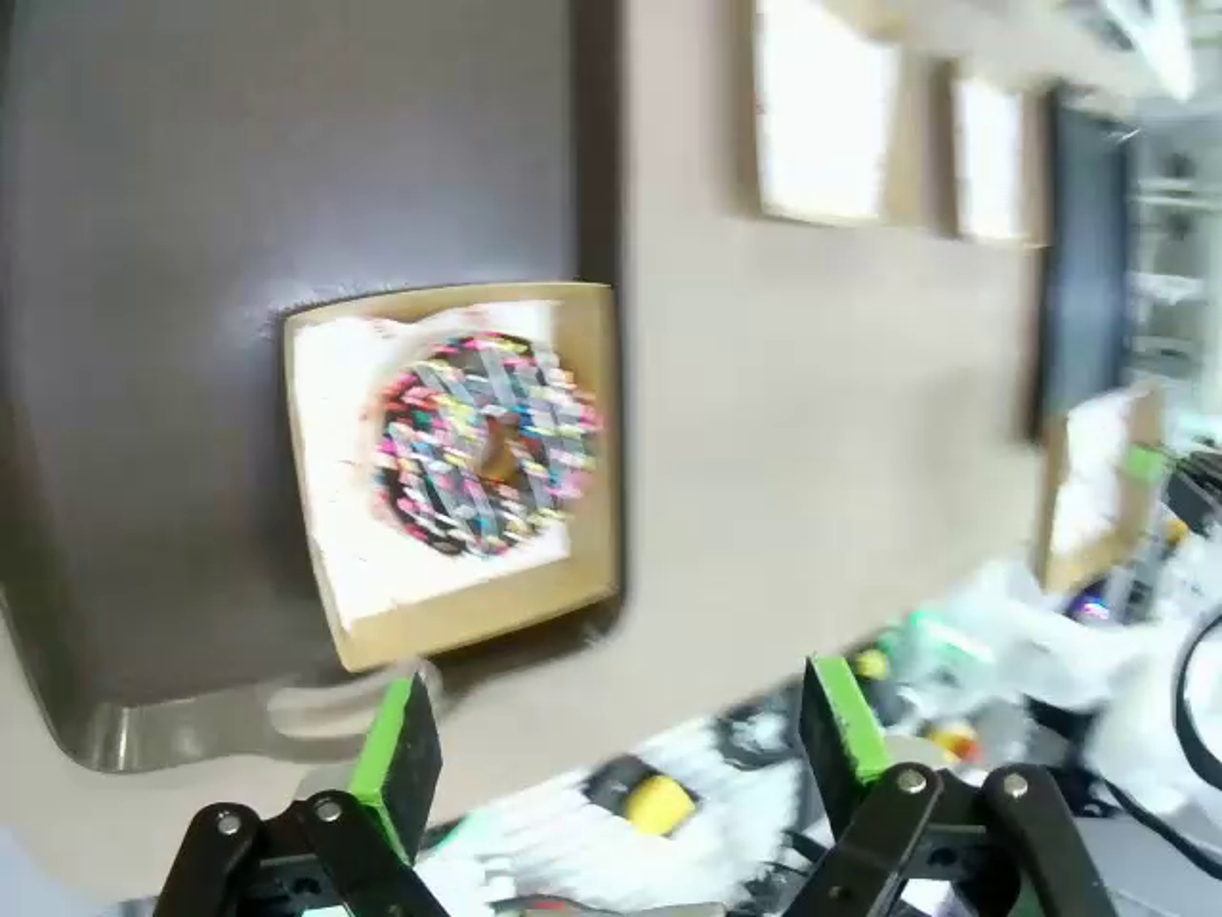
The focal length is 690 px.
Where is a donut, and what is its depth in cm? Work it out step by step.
Position in the image: (485, 430)
Endpoints: (387, 507), (571, 384)
Size in the image = sqrt((571 - 387)^2 + (507 - 384)^2) = 221 px
Actual size: about 9.0 cm
Distance from the camera = focal length * actual size / size in the image = 690 * 9.0 / 221 = 28.1 cm
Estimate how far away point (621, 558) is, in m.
0.338
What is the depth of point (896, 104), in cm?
40.3
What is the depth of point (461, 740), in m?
0.349
